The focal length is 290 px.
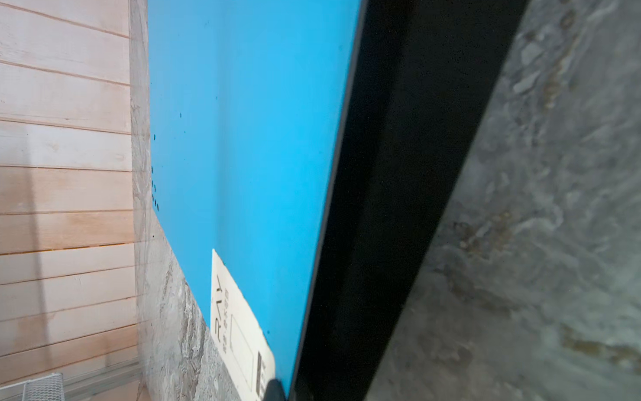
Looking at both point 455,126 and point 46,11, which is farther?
point 46,11

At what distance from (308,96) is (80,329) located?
714 mm

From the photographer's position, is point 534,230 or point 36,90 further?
point 36,90

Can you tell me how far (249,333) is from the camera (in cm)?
10.8

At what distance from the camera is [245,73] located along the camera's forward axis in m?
0.095

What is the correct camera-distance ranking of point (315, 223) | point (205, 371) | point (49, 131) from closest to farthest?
point (315, 223)
point (205, 371)
point (49, 131)

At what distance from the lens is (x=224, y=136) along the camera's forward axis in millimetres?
115

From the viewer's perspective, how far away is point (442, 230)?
105mm

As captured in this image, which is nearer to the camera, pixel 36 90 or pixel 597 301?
pixel 597 301

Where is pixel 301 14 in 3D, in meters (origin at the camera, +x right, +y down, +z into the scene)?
(-0.005, -0.039, 0.070)

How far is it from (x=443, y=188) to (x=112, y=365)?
77.6cm

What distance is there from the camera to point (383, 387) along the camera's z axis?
12.3 centimetres

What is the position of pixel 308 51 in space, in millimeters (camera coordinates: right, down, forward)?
(-3, -31, 69)

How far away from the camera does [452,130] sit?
0.337 ft

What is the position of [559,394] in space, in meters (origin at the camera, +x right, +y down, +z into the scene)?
(0.065, 0.050, 0.084)

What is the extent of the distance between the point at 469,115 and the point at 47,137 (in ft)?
1.955

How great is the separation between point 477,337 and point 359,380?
0.057 m

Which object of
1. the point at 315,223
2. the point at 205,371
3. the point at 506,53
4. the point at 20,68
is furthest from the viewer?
the point at 20,68

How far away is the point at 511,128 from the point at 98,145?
594 millimetres

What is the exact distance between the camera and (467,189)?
0.100 meters

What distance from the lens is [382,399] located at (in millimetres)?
124

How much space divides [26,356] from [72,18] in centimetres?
56.6

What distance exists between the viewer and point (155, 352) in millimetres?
437
